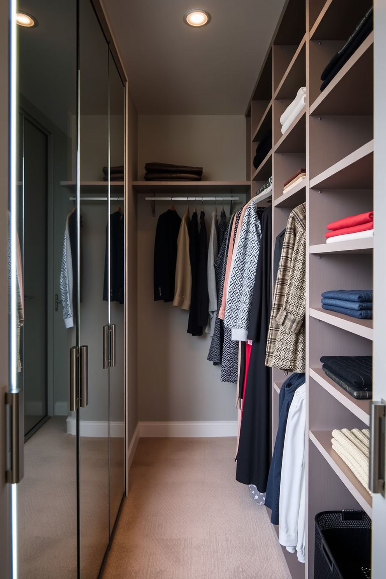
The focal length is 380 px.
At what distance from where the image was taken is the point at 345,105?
1.25 meters

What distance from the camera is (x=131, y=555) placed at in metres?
1.81

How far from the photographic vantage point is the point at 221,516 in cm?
210

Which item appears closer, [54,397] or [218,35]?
[54,397]

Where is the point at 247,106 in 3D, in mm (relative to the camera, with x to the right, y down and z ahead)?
(422, -1419, 2922)

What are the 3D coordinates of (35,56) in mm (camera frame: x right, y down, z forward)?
(-389, -576, 931)

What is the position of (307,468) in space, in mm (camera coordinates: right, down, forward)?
(403, 630, 1326)

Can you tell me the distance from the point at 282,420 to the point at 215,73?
83.5 inches

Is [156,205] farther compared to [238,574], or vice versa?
[156,205]

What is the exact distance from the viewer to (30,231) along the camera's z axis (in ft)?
3.01

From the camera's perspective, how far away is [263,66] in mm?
2236

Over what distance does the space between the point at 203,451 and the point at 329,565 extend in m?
1.92

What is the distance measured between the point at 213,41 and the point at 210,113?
1.00 meters

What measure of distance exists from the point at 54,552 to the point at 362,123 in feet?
5.64

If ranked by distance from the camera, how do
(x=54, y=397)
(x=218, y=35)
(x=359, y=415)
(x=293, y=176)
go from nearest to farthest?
(x=359, y=415) < (x=54, y=397) < (x=293, y=176) < (x=218, y=35)

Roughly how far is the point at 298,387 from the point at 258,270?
661 mm

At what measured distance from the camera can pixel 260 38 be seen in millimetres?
2033

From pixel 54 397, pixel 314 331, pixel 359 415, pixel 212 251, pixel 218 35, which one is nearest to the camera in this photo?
pixel 359 415

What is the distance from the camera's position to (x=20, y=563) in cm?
85

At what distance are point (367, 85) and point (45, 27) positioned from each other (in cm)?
94

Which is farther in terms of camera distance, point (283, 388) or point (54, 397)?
point (283, 388)

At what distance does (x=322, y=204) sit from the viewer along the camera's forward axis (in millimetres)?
1345

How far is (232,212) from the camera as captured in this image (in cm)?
314
